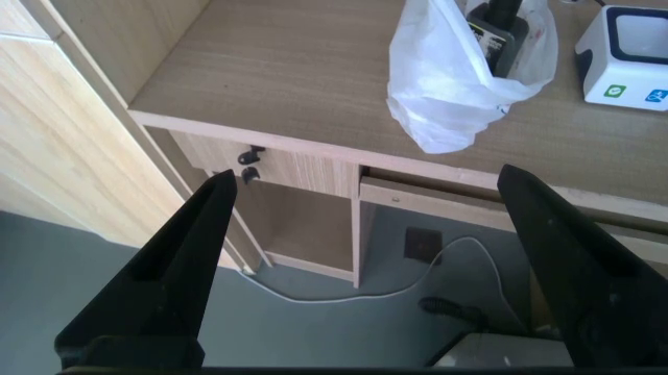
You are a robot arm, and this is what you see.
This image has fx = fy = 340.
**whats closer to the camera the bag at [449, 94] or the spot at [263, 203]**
bag at [449, 94]

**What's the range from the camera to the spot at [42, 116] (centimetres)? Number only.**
49.8

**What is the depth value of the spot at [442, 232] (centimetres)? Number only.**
111.3

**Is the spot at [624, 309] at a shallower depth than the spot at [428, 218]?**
Yes

